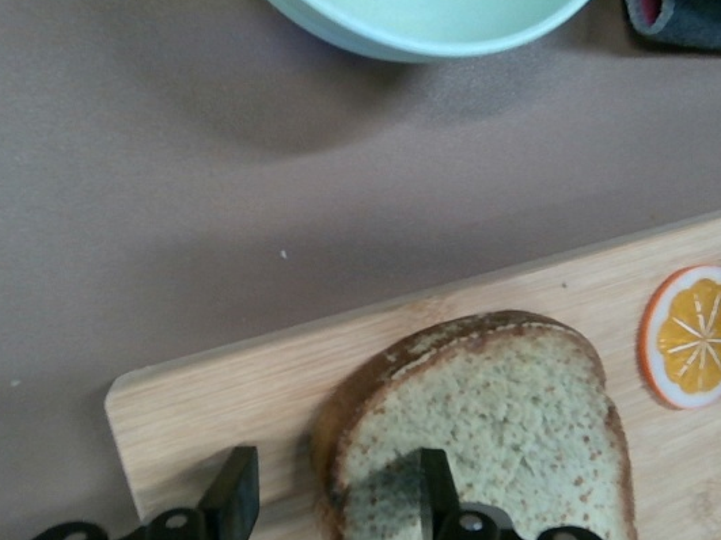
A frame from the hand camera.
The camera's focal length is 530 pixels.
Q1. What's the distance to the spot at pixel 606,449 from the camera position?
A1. About 17.4 cm

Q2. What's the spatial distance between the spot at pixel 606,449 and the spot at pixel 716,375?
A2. About 7.1 cm

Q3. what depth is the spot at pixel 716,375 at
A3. About 20.6 cm

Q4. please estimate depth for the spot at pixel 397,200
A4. About 17.8 cm

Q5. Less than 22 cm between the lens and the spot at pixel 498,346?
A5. Yes

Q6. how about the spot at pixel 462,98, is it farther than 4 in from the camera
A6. Yes

